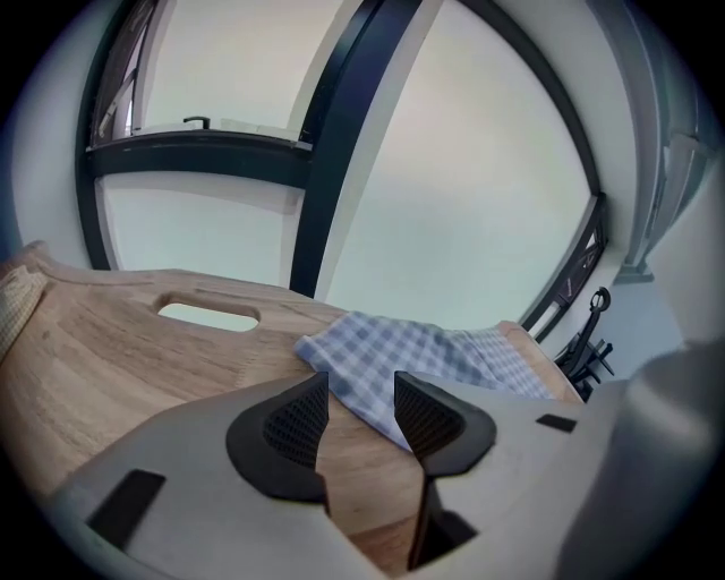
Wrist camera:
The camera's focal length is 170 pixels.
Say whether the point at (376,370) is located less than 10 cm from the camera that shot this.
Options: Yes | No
No
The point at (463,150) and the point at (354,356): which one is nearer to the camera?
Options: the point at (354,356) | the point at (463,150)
the point at (354,356)
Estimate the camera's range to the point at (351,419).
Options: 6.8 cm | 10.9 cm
10.9 cm
